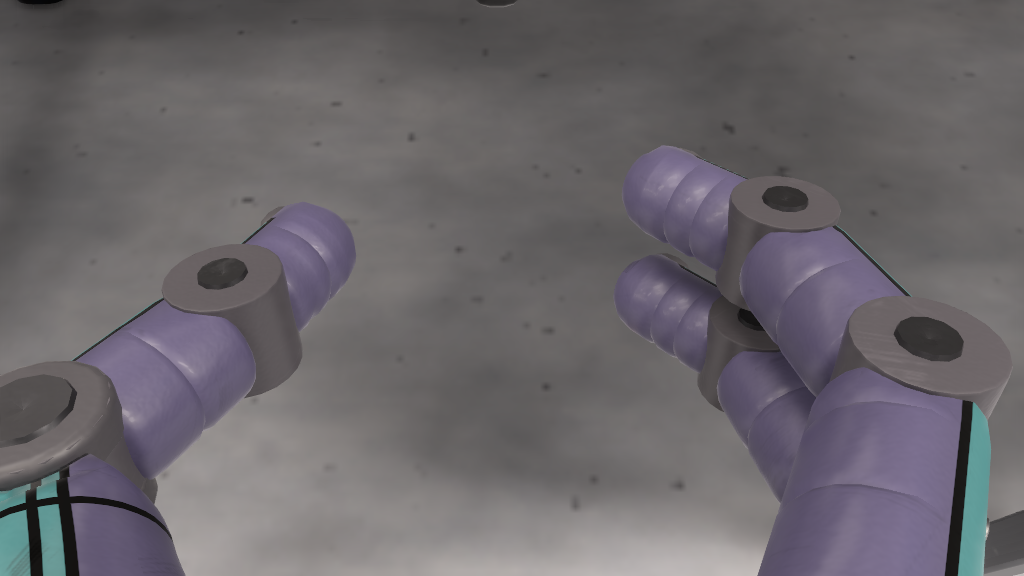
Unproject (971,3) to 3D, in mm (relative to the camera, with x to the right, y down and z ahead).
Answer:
(726, -449, 1201)

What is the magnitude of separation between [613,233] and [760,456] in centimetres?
94.4

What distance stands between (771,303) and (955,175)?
1.149m

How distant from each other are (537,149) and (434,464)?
1.531 ft

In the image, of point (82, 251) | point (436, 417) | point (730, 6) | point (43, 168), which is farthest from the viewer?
point (730, 6)

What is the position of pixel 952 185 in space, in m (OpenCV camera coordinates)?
(0.602, -0.140, 1.038)

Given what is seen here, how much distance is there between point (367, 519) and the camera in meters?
0.840

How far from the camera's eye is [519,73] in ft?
3.757

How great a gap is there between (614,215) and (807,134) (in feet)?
1.029

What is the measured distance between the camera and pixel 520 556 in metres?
0.819

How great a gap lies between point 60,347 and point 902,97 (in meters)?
1.198

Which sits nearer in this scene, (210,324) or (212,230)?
(210,324)

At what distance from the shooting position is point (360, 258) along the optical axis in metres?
0.997

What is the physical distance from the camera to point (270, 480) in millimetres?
862

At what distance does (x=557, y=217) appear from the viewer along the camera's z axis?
3.356ft

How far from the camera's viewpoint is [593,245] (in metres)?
1.001

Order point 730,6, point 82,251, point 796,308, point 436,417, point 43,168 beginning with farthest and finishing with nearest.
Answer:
point 730,6
point 43,168
point 82,251
point 436,417
point 796,308

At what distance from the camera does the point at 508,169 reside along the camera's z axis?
3.483ft

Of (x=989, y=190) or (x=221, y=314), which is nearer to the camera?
(x=221, y=314)

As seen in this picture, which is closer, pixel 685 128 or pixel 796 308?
pixel 796 308

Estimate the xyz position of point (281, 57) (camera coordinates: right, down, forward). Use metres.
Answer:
(-0.354, -0.354, 1.168)

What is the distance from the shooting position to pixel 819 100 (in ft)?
3.648

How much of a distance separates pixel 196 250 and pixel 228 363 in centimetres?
101.3
